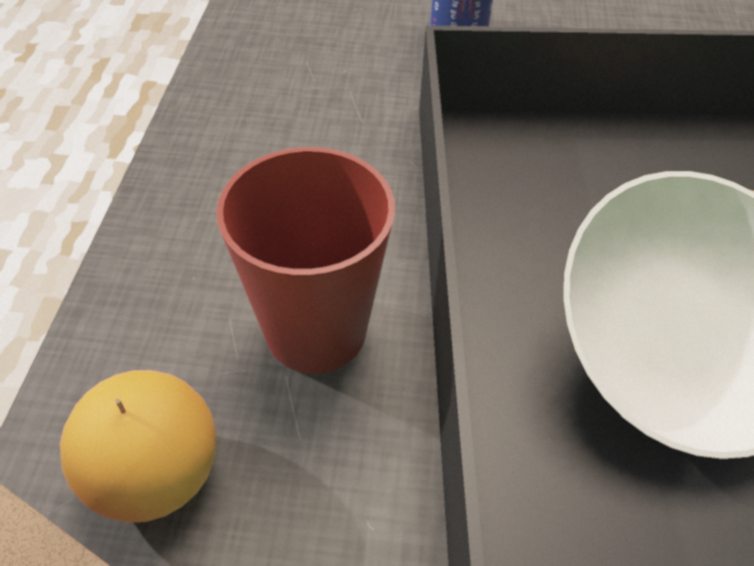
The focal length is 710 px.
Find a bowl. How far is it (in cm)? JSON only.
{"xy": [670, 308], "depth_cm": 41.8}
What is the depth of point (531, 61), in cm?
53.7
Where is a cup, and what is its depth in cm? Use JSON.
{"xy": [308, 232], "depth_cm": 42.0}
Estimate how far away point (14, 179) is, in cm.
165.1
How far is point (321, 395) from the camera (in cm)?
41.2
